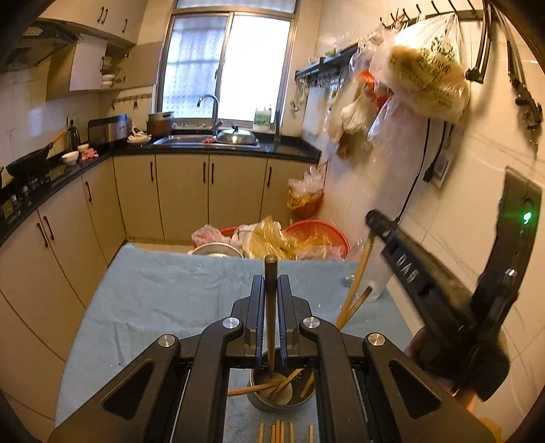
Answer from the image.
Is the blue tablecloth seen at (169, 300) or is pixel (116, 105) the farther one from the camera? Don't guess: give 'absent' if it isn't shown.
Pixel (116, 105).

